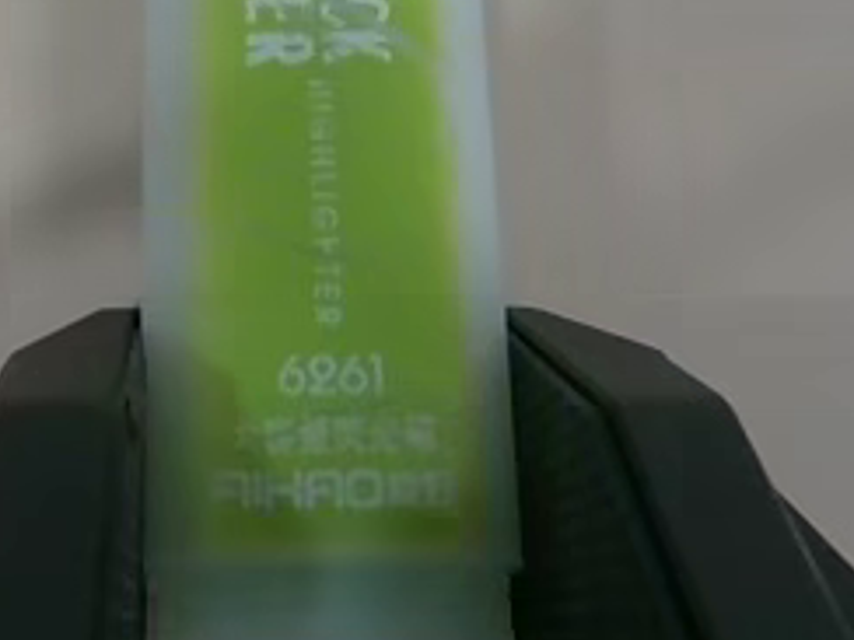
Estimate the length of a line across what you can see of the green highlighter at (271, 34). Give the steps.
Actual size: about 2.4 cm
Endpoints: (147, 37), (483, 31)
Size in the image = sqrt((483 - 147)^2 + (37 - 31)^2) = 336 px
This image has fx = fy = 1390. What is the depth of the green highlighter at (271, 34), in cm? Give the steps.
Distance from the camera = focal length * actual size / size in the image = 1390 * 2.4 / 336 = 9.9 cm
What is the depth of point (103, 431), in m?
0.076
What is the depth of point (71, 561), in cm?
6.9
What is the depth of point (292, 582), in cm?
8.8
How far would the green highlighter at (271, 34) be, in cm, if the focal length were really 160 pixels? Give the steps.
Distance from the camera = focal length * actual size / size in the image = 160 * 2.4 / 336 = 1.1 cm
